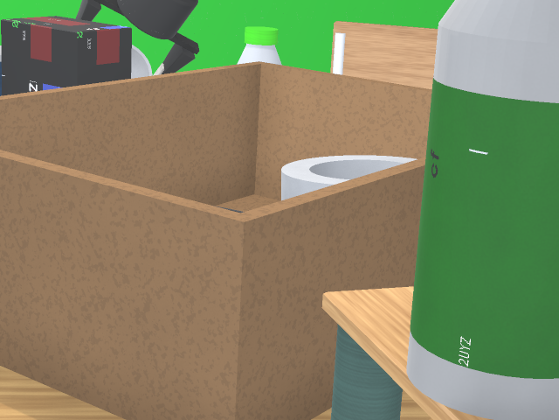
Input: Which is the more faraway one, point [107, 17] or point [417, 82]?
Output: point [107, 17]
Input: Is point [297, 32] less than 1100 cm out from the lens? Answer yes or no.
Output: yes
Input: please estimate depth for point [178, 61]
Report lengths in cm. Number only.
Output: 115.5
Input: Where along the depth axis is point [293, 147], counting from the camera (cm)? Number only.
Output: 95.4
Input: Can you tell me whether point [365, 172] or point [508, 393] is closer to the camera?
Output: point [508, 393]
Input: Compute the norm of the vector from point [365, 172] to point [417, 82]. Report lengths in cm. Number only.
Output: 223.9
